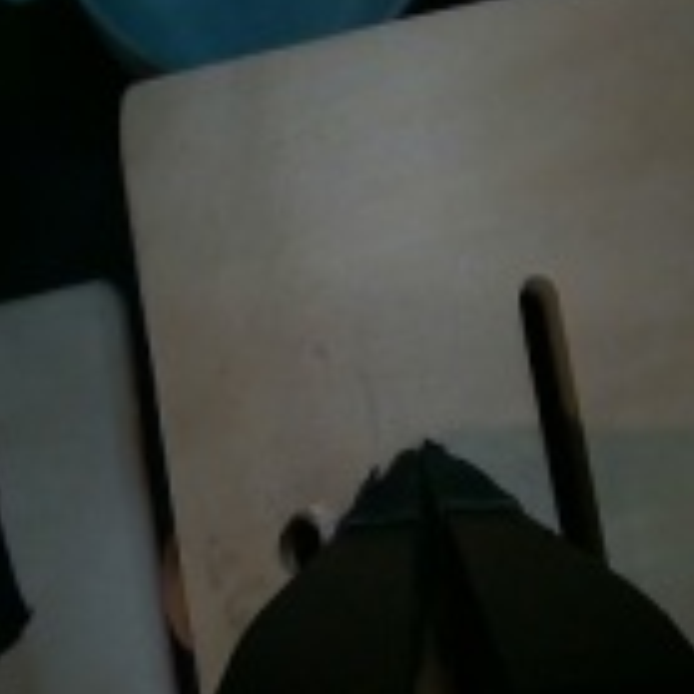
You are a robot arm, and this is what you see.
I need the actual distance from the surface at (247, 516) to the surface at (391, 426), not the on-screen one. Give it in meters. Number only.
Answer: 0.028
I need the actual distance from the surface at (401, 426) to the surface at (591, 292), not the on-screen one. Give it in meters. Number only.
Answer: 0.041
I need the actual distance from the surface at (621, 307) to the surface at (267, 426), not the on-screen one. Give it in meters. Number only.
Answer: 0.068
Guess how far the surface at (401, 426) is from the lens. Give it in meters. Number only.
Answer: 0.141
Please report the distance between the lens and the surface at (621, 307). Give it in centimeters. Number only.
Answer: 14.6
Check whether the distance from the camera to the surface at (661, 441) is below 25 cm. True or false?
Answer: true
